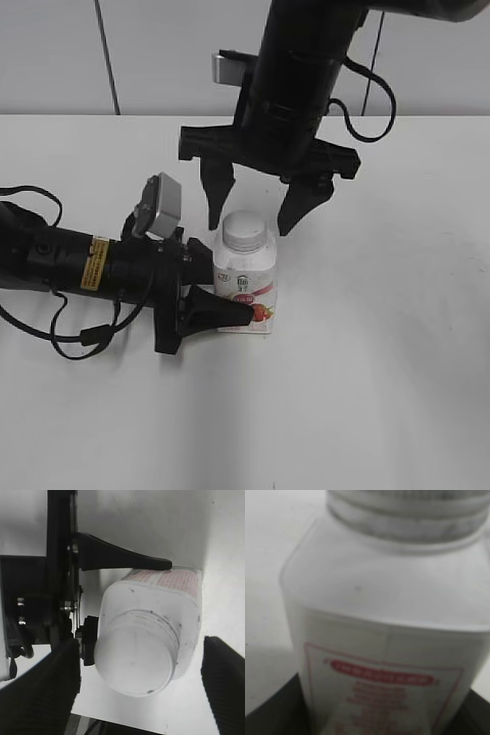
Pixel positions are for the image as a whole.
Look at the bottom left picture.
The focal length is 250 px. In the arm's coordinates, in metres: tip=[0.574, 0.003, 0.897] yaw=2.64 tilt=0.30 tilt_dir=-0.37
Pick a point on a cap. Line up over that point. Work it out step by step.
Cap: at (135, 661)
Where the gripper would land: (141, 655)
Error right in the image: about 0.001 m
Error up in the image: about 0.008 m (measured in the arm's xy plane; from this camera angle, the point appears below the landing spot)
Image right, in the arm's axes = (cos(yaw), sin(yaw)) = (cos(2.64), sin(2.64)) = (-0.877, 0.481)
Image up, in the arm's axes = (-sin(yaw), cos(yaw)) = (-0.481, -0.877)
Move = error right * image right + error up * image up = 0.001 * (-0.877, 0.481) + 0.008 * (-0.481, -0.877) = (-0.005, -0.007) m
New position = tip + move = (0.574, 0.003) + (-0.005, -0.007) = (0.569, -0.004) m
Length of the move = sqrt((-0.005)^2 + (-0.007)^2) = 0.009 m
Lined up already (within 0.02 m)? 0.009 < 0.02, so yes
